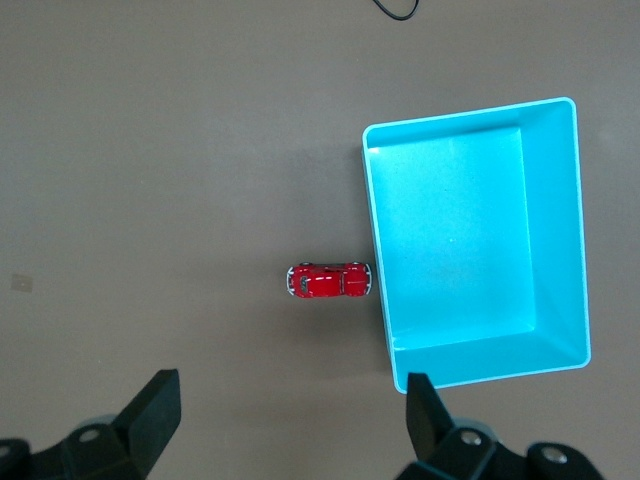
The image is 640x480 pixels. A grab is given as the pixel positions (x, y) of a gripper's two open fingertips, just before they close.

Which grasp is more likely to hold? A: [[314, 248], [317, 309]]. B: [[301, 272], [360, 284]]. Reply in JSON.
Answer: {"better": "A", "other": "too_narrow"}

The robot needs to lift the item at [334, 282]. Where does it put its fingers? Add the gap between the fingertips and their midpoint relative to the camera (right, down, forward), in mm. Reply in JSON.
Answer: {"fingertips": [[323, 252], [331, 303]], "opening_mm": 73, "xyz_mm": [7, 51, 538]}

